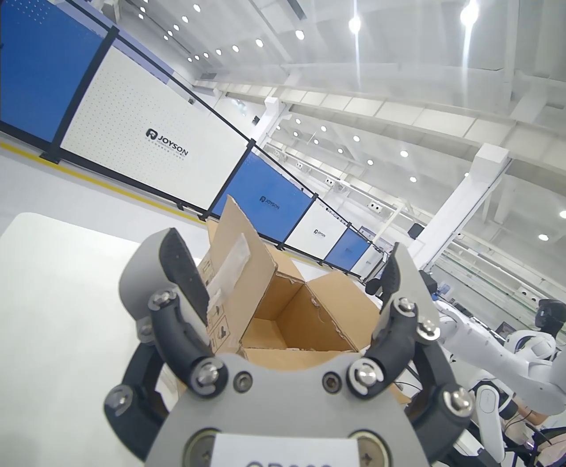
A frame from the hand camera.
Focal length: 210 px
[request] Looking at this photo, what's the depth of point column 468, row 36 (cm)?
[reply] 328.6cm.
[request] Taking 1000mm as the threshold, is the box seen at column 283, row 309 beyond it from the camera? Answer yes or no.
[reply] No.
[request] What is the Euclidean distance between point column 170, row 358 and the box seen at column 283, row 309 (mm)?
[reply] 561mm.
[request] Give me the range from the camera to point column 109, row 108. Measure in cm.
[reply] 172.3cm.
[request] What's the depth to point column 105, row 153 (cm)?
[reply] 186.7cm.
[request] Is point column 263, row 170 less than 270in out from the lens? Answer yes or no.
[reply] Yes.
